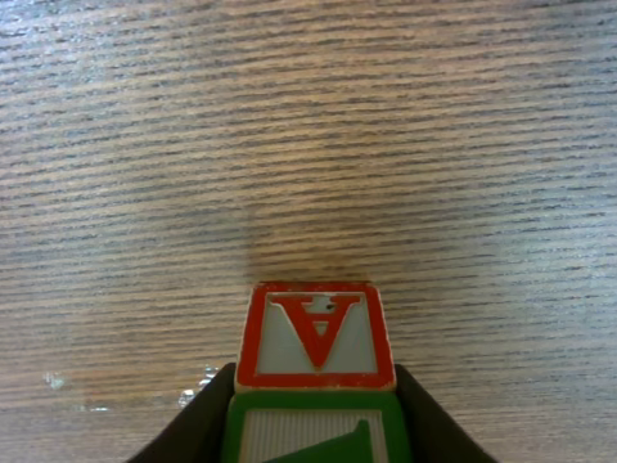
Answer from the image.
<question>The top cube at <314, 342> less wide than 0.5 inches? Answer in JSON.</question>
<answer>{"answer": false}</answer>
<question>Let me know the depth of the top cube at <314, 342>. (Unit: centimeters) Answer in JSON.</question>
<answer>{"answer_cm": 8.3}</answer>
